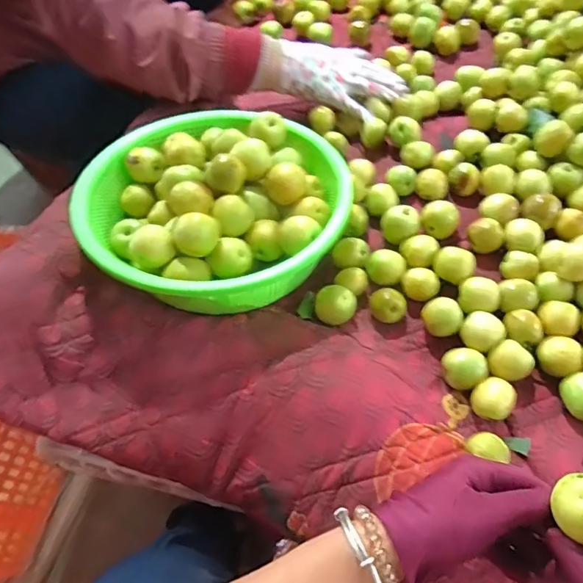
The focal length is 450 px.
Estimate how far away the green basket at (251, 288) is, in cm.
47.2
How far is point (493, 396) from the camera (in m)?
0.394
